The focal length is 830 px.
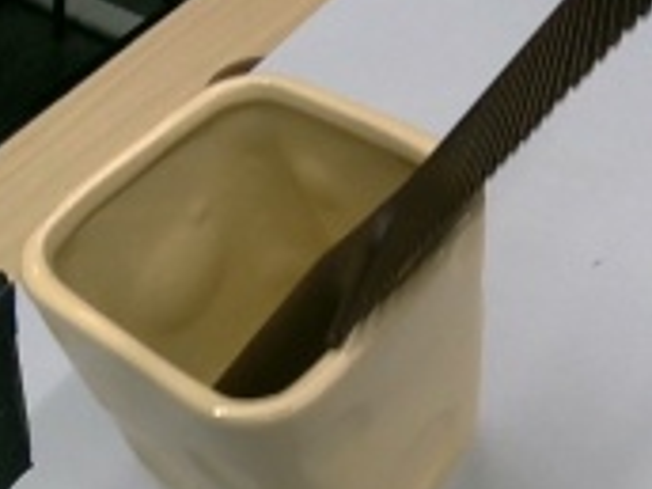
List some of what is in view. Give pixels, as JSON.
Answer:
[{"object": "comb", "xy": [513, 111]}]

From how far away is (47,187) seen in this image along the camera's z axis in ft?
1.295

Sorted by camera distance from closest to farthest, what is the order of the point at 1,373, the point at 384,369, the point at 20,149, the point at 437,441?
the point at 1,373 < the point at 384,369 < the point at 437,441 < the point at 20,149

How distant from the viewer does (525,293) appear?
29.1 centimetres

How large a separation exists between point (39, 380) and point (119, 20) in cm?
139.4

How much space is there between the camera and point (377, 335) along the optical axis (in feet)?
0.514

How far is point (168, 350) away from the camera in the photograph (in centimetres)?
23.3

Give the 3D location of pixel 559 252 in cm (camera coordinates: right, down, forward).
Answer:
(8.7, 0.3, 30.1)

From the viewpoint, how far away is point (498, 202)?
321 mm

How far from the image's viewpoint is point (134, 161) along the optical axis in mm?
198

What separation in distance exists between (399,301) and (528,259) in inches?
6.08

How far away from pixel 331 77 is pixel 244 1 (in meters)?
0.121

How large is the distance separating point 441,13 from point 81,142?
18.7 centimetres

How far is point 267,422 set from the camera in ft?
0.484

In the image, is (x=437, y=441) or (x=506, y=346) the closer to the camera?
(x=437, y=441)

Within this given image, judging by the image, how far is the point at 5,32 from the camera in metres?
1.623

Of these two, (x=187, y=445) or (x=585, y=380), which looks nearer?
(x=187, y=445)

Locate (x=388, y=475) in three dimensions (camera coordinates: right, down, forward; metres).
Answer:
(0.015, 0.056, 0.194)
